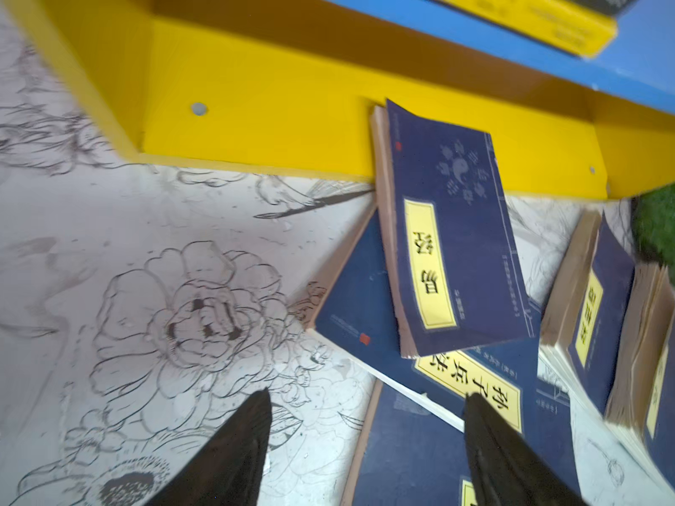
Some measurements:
If the image were rotated 180 degrees in its own plane, which side of the yellow book seen at x=560, y=23 would the navy book seen at x=451, y=251 be on, left or right?
Answer: Right.
After turning the printed photo 180 degrees, which side of the navy book seen at x=451, y=251 is the yellow book seen at x=560, y=23 on, left or right?
Answer: Left.
If the yellow book seen at x=560, y=23 and the navy book seen at x=451, y=251 were towed in a line straight toward the camera, would the navy book seen at x=451, y=251 be in front?
Answer: No.
Suppose a radar at the camera lens pinged once. Would the echo off the navy book seen at x=451, y=251 arrive before the echo off the yellow book seen at x=560, y=23?
Answer: No.
